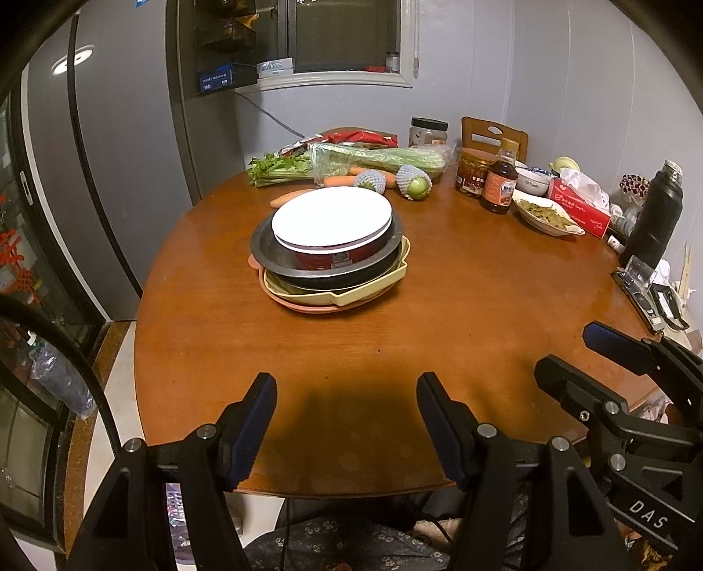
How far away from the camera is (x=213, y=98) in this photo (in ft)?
2.536

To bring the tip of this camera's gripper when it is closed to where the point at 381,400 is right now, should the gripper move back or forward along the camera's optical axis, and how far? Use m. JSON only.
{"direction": "forward", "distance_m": 0.073}

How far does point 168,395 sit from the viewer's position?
0.633 ft

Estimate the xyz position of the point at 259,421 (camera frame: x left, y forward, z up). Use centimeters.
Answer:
(3.5, 9.3, -4.4)

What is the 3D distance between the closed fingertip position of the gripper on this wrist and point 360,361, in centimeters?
9.9

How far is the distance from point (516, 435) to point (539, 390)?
0.057m

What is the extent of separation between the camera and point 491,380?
21.3 cm

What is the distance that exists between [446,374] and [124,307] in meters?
1.611

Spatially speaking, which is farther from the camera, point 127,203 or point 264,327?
point 127,203

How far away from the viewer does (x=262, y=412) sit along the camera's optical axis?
0.316 feet

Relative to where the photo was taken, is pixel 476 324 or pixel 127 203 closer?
pixel 476 324

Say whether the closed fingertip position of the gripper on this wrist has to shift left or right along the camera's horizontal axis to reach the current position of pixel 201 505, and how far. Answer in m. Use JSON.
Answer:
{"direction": "left", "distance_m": 0.035}

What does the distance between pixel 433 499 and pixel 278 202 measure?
51.3cm

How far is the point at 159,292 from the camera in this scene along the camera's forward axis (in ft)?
0.937

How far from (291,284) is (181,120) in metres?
0.863

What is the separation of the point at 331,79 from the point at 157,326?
1403mm

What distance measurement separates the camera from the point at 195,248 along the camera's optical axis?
352mm

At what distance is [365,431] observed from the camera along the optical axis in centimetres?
18.5

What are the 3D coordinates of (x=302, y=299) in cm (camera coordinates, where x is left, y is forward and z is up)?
(3.9, 22.3, 0.6)

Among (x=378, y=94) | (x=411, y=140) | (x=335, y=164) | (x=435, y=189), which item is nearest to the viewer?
(x=335, y=164)

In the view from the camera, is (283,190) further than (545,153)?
No

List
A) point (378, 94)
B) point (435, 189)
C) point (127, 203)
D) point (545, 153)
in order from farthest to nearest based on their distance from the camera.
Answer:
point (378, 94)
point (545, 153)
point (127, 203)
point (435, 189)

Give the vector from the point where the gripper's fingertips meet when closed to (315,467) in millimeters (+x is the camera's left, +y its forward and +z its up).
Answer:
(24, 35, -78)

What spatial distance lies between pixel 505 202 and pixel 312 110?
1.188 metres

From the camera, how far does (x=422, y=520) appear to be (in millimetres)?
250

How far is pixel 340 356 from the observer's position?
0.231 m

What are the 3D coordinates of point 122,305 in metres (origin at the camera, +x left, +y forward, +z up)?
(1.256, 1.103, 0.005)
